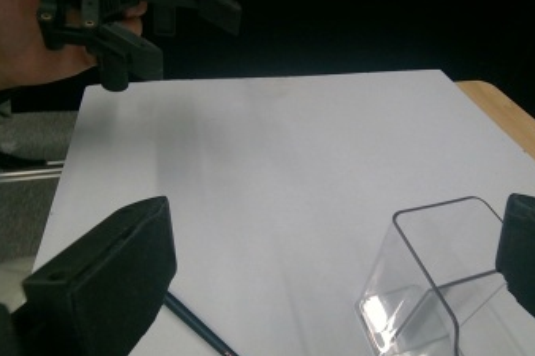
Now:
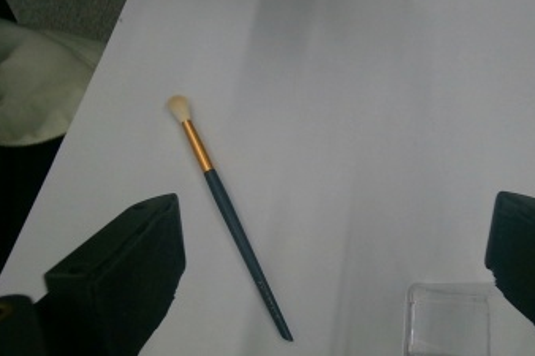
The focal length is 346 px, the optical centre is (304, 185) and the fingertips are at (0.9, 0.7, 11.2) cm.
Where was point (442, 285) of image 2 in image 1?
[381, 291]
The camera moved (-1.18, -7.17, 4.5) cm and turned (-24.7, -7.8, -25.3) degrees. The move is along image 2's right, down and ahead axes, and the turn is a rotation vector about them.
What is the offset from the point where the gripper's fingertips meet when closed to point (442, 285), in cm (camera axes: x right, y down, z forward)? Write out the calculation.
Match in image 1: (381, 291)
Lens distortion: small
Corrected for the turn = (381, 291) rotated by (24.7, 7.8, 25.3) degrees = (406, 176)
Disparity in y = 176 - 285 = -109 px
Pixels from centre = 176 - 185 = -9 px
Depth = (focal length * move down - pixels from centre * move ahead) / disparity = (346 * (-7.17) - (-9) * 4.5) / (-109) = (-2480.82 - (-40.5)) / (-109) = -2440.32 / (-109) = 22.4 cm
Right of the camera = (x - centre x) * depth / focal length = (442 - 304) * 22.4 / 346 = 8.9 cm
Down from the camera = (y - centre y) * depth / focal length = (285 - 185) * 22.4 / 346 = 6.5 cm
From the fingertips = (right, down, depth) - fingertips = (8.9, 6.5, 22.4) - (0.9, 0.7, 11.2) = (8.0, 5.8, 11.2) cm
Is that point where the fingertips would close? no
